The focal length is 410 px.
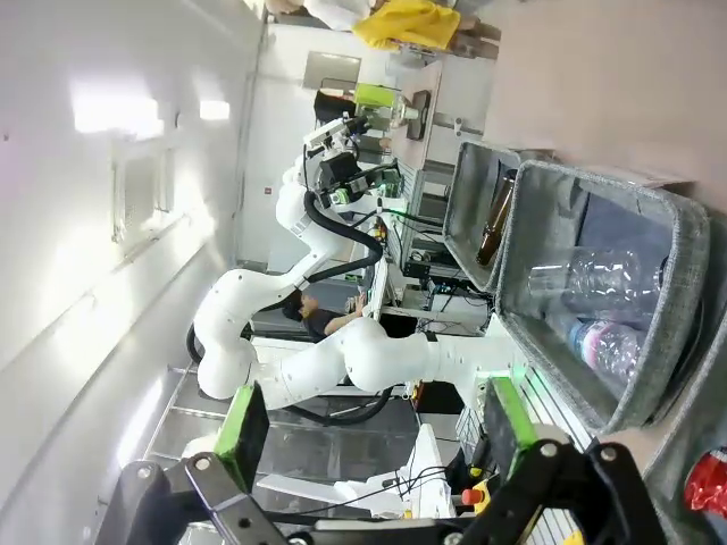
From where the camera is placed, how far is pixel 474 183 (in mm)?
818

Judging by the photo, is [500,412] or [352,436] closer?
[500,412]

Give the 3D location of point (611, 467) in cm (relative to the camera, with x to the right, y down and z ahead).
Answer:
(6.8, 5.1, 9.0)

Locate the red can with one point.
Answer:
[705,499]

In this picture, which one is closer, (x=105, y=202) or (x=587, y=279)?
(x=587, y=279)

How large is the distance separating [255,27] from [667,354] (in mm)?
5986

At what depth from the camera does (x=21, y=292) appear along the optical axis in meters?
1.50

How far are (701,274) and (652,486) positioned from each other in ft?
0.58

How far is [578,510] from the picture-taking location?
0.10 m

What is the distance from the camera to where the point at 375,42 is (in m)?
2.01

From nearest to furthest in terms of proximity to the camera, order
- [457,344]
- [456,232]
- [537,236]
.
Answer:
[537,236]
[456,232]
[457,344]

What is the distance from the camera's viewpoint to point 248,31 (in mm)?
4512

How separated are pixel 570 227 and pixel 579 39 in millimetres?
312

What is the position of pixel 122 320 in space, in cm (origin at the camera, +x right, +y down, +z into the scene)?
(-173.4, 28.5, 258.6)

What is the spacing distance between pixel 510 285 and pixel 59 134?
226.0 cm

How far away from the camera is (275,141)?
5.45 m

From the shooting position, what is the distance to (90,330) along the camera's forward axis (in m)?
2.16

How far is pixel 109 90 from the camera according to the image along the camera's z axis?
2.02 m
